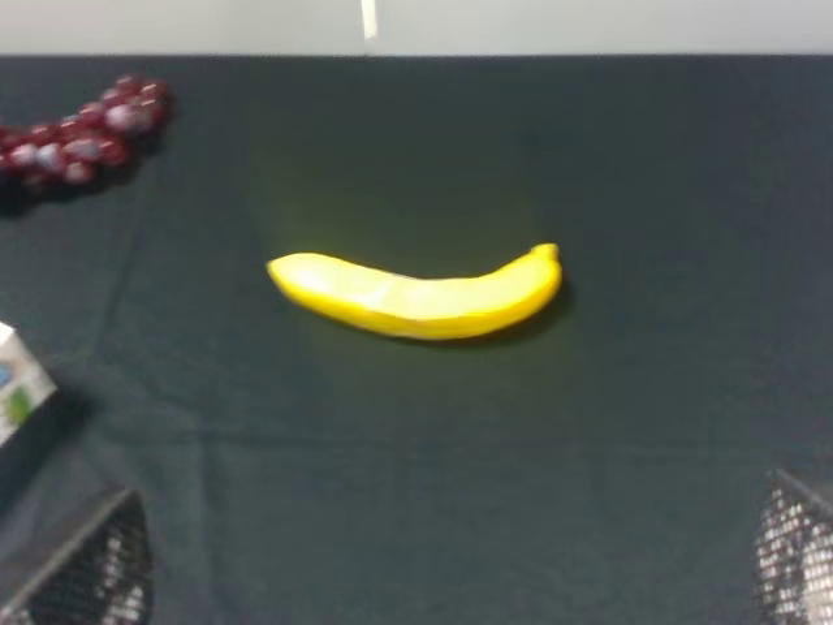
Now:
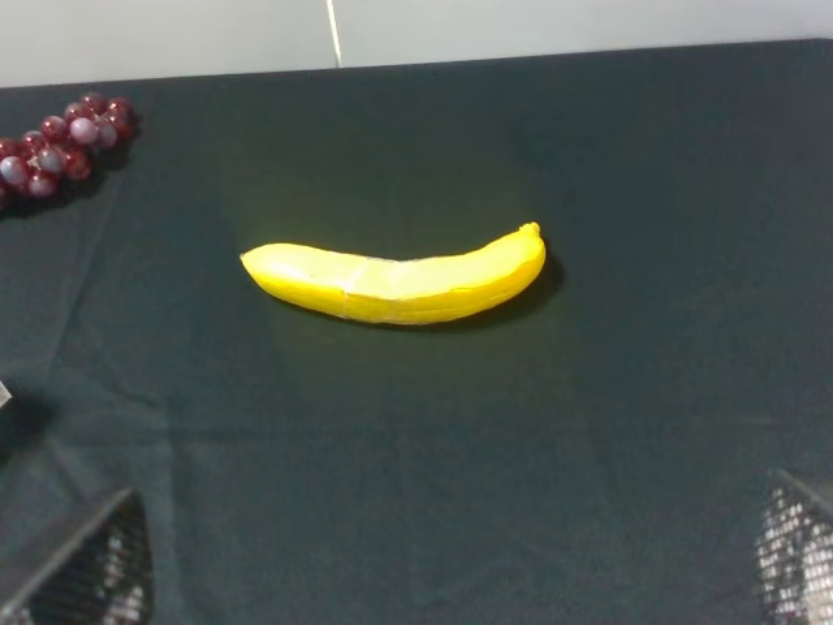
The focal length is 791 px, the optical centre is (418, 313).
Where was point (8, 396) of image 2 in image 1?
[53, 388]
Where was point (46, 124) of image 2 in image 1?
[84, 111]
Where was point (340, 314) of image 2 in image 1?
[360, 326]
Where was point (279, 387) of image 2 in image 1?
[301, 395]
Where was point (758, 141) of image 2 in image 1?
[773, 164]
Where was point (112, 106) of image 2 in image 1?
[146, 90]
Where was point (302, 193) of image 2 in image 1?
[328, 194]
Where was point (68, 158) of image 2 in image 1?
[105, 145]
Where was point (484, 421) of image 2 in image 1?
[490, 440]
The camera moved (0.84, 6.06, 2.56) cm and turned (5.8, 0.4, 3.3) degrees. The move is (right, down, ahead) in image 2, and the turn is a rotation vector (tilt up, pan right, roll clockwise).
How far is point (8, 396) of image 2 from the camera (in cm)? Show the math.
Match in image 1: (53, 388)
Lens distortion: small
With the camera's turn undone = (53, 388) rotated by (-5.8, -0.4, -3.3) degrees = (48, 492)
Shift in y = 492 − 396 = 96 px
Pixels from centre = 492 − 313 = 179 px
Depth = (focal length × move down − pixels from centre × move ahead) / shift = (791 × 6.06 − 179 × 2.56) / 96 = (4793.46 − 458.24) / 96 = 4335.22 / 96 = 45.2 cm
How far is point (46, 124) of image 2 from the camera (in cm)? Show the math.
Match in image 1: (84, 111)
Lens distortion: small
With the camera's turn undone = (84, 111) rotated by (-5.8, -0.4, -3.3) degrees = (75, 213)
Shift in y = 213 − 124 = 89 px
Pixels from centre = 213 − 313 = -100 px
Depth = (focal length × move down − pixels from centre × move ahead) / shift = (791 × 6.06 − (-100) × 2.56) / 89 = (4793.46 − (-256)) / 89 = 5049.46 / 89 = 56.7 cm
